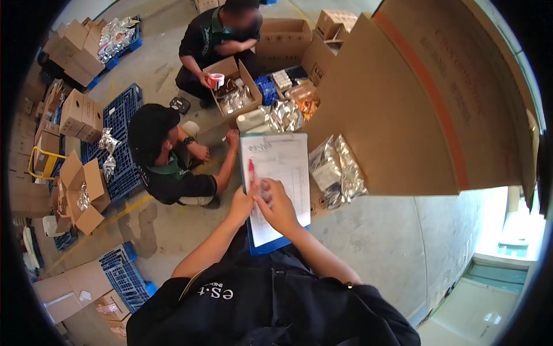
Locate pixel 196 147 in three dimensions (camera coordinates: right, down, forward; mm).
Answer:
(-431, -137, 837)

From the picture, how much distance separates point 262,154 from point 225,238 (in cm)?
22.5

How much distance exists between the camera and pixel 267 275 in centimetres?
23.2

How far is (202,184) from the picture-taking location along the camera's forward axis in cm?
82.9

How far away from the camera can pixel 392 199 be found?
1529 mm

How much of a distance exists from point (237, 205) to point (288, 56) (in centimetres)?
143.0

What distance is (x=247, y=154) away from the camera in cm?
42.4

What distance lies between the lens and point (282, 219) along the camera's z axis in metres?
0.388

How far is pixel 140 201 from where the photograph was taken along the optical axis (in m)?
1.242

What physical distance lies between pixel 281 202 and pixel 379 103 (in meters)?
0.470

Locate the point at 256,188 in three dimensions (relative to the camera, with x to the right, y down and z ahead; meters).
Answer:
(-0.057, 0.035, 0.435)

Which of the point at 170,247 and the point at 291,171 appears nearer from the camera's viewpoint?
the point at 291,171

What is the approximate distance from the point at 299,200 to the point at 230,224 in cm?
23.5

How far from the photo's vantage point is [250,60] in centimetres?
125.7

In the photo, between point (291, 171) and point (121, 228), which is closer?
point (291, 171)

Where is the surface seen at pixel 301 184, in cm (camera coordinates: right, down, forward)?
(6.7, 3.3, 54.1)

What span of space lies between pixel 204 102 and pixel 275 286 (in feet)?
4.982

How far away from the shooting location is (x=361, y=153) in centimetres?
62.1

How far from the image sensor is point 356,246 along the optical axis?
1459 mm

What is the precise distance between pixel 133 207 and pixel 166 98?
42.40 inches
